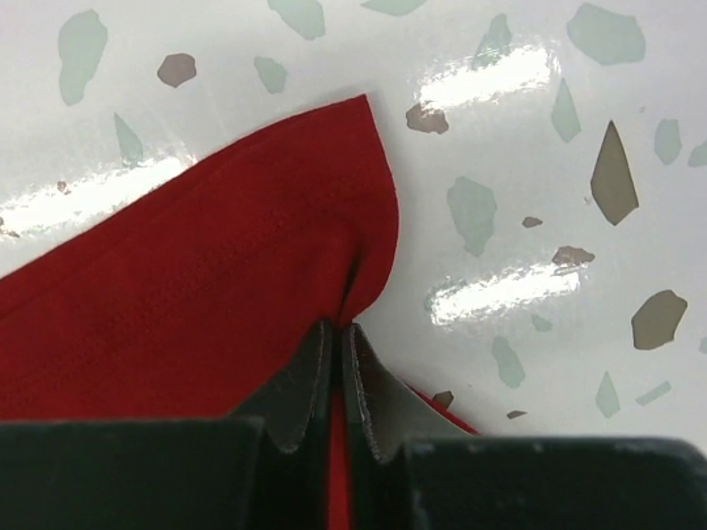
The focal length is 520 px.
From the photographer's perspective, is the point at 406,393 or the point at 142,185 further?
the point at 142,185

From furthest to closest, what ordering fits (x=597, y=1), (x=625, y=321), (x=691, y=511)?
(x=625, y=321) → (x=597, y=1) → (x=691, y=511)

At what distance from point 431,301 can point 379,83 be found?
0.202 ft

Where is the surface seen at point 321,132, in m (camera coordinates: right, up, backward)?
(-0.008, 0.034, -0.134)

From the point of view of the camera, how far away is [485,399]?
6.23 inches

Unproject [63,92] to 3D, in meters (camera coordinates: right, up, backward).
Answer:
(-0.077, 0.046, -0.134)

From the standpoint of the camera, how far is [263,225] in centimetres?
14.0

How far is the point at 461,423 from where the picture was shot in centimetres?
16.0

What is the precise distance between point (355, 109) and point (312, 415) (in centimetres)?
8.2

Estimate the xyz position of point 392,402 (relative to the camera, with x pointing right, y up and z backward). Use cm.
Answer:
(0.7, -2.4, -8.8)

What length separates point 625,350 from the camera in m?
0.15

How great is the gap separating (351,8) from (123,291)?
98mm

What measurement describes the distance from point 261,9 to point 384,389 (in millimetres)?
97

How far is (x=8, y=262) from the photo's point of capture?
0.15 m

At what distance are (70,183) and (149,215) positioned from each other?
24 mm

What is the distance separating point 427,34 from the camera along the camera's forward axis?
130 mm

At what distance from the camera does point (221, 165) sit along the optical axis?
0.14 m

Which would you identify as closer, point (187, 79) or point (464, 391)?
point (187, 79)

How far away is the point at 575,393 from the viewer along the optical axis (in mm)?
157

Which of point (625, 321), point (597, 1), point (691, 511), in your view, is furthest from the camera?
point (625, 321)

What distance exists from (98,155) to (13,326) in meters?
0.06

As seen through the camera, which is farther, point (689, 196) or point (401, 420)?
point (689, 196)

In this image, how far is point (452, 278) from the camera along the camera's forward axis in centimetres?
14.7
